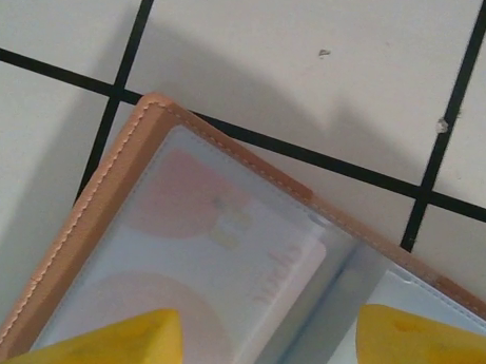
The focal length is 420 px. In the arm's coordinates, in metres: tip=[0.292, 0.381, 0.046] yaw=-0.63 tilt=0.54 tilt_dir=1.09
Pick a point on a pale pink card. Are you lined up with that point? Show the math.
Pale pink card: pixel (237, 235)
Going straight down, the gripper lands at: (276, 297)
Error right in the image ~ -0.011 m
Error up in the image ~ 0.019 m
Image right, in the arm's axes = (cos(yaw), sin(yaw)) = (cos(-0.63), sin(-0.63)) = (0.808, -0.589)
Image up, in the arm's axes = (-sin(yaw), cos(yaw)) = (0.589, 0.808)
Move = error right * image right + error up * image up = -0.011 * (0.808, -0.589) + 0.019 * (0.589, 0.808) = (0.002, 0.022) m
Goal = tip + move = (0.292, 0.381) + (0.002, 0.022) = (0.294, 0.403) m
Length of the move = sqrt(0.002**2 + 0.022**2) = 0.022 m
Lined up (within 0.02 m)? 0.022 >= 0.02, so no
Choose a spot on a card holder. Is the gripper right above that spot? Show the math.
Card holder: pixel (216, 256)
Going straight down, the gripper lands at: (276, 297)
Error right in the image ~ -0.018 m
Error up in the image ~ 0.013 m
Image right, in the arm's axes = (cos(yaw), sin(yaw)) = (cos(-0.63), sin(-0.63)) = (0.808, -0.589)
Image up, in the arm's axes = (-sin(yaw), cos(yaw)) = (0.589, 0.808)
Move = error right * image right + error up * image up = -0.018 * (0.808, -0.589) + 0.013 * (0.589, 0.808) = (-0.007, 0.021) m
Goal = tip + move = (0.292, 0.381) + (-0.007, 0.021) = (0.285, 0.402) m
Length of the move = sqrt((-0.007)**2 + 0.021**2) = 0.022 m
Lined up (within 0.02 m)? 0.022 >= 0.02, so no
